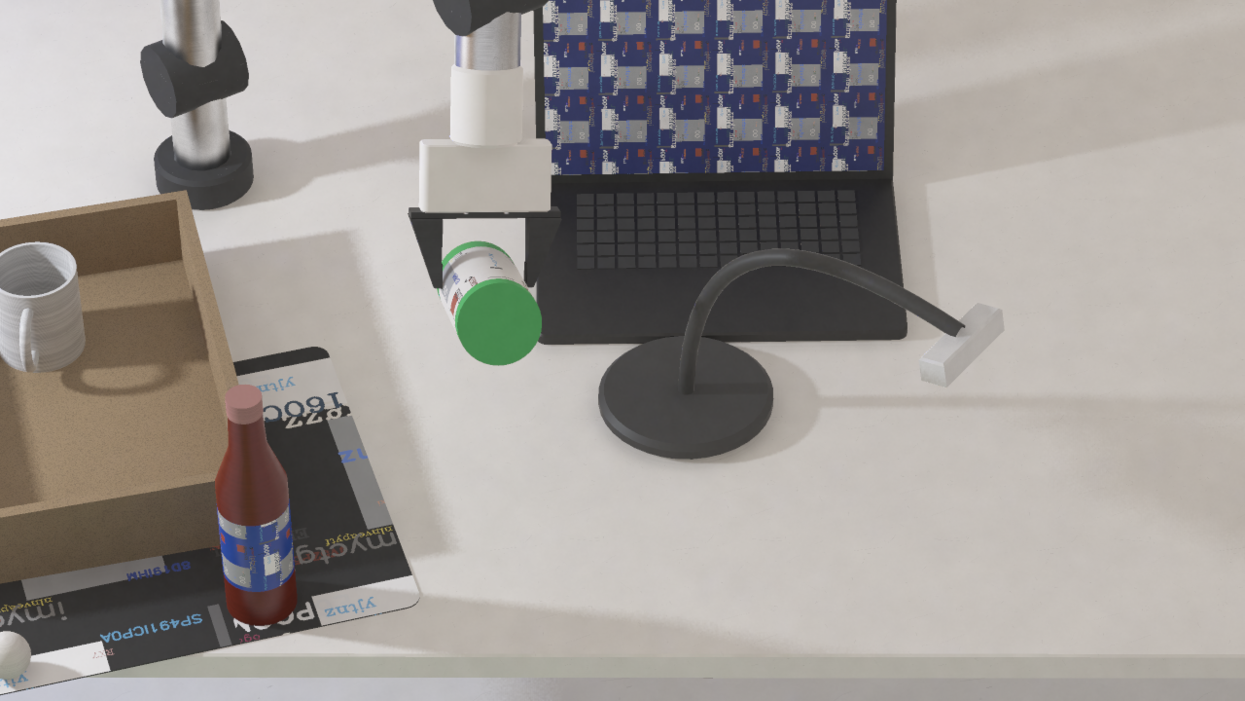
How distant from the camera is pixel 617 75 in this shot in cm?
384.1

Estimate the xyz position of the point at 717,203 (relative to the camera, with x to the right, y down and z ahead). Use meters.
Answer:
(0.089, -0.138, 3.863)

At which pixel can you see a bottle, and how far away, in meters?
[489, 304], 3.321 meters

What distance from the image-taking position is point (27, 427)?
11.943 feet

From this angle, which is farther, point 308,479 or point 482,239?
point 482,239

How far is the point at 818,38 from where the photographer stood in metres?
3.827

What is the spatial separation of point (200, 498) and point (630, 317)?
18.52 inches

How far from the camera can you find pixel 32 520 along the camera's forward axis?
345.7 centimetres

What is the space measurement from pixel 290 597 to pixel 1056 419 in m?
0.710

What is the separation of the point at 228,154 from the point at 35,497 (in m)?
0.461

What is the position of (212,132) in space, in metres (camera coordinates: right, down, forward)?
(-0.385, -0.204, 3.845)

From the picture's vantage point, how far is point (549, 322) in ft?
12.247

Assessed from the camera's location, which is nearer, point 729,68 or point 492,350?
point 492,350

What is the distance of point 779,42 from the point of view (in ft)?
12.559

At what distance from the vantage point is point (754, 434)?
3621 millimetres

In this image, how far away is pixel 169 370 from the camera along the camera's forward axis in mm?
3698

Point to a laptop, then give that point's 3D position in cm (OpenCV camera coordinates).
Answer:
[717,166], at (9.0, -17.4, 388.2)

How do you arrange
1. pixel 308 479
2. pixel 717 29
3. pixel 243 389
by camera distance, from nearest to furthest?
1. pixel 243 389
2. pixel 308 479
3. pixel 717 29

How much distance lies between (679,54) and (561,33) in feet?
0.367
